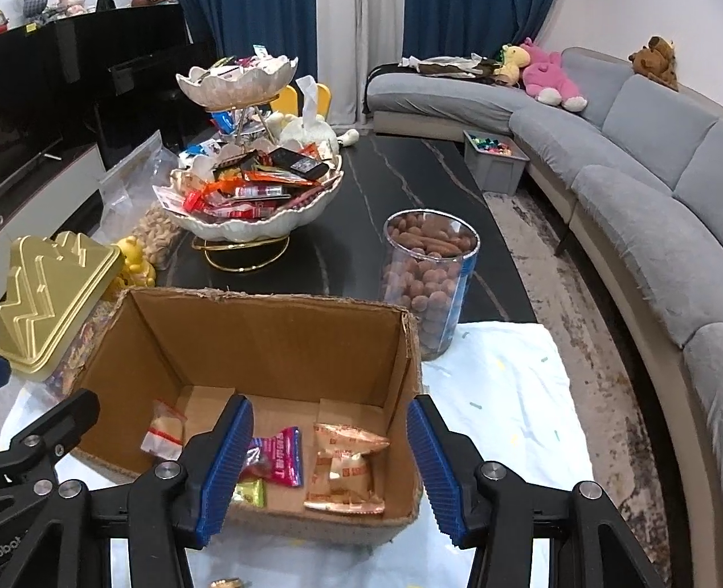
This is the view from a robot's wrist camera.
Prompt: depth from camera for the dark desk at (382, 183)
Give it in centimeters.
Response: 72.1

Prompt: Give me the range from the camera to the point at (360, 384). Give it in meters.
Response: 0.313

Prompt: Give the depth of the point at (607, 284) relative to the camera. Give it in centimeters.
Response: 91.4

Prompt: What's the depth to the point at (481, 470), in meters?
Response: 0.079

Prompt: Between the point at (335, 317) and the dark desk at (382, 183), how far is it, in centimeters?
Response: 53.3

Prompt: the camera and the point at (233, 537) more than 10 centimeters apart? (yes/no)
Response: yes

